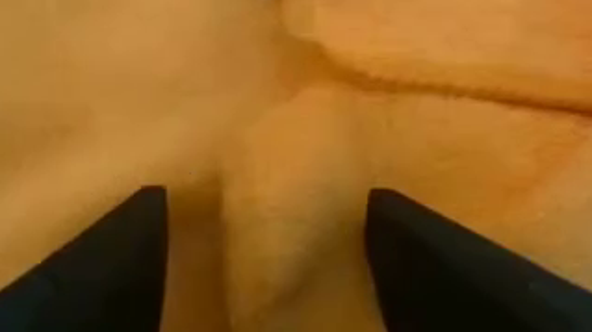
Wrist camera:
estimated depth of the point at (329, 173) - 10.7 centimeters
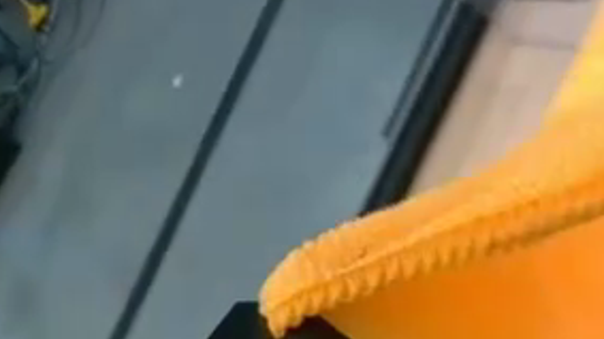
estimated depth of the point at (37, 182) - 272.3 centimeters
